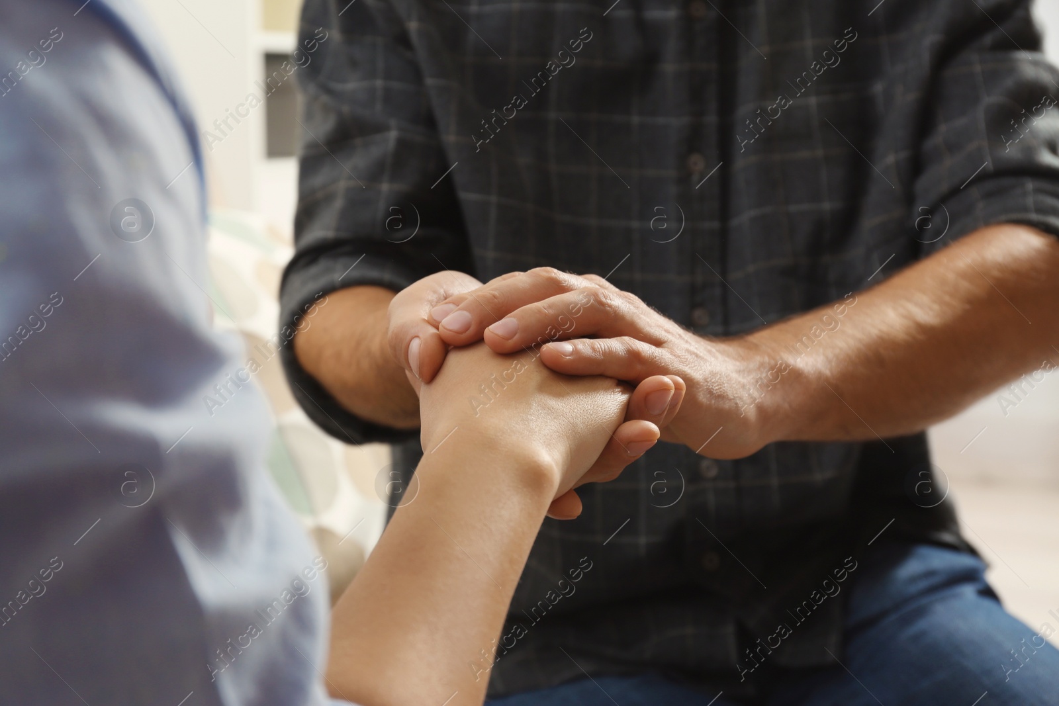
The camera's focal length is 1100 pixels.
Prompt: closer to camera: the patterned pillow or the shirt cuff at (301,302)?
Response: The shirt cuff

